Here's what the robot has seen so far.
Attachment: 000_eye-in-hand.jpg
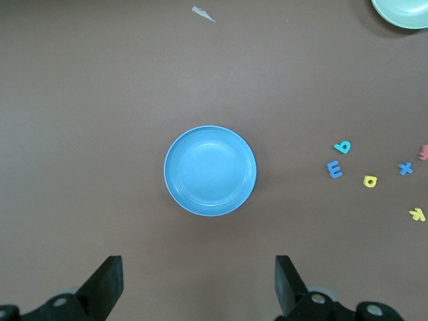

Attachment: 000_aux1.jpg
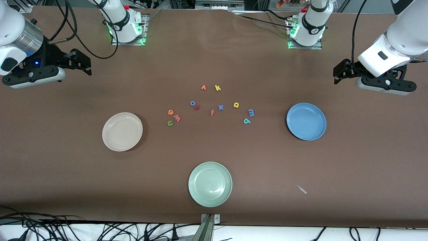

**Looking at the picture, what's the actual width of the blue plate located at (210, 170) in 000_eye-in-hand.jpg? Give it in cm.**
Approximately 20.0 centimetres

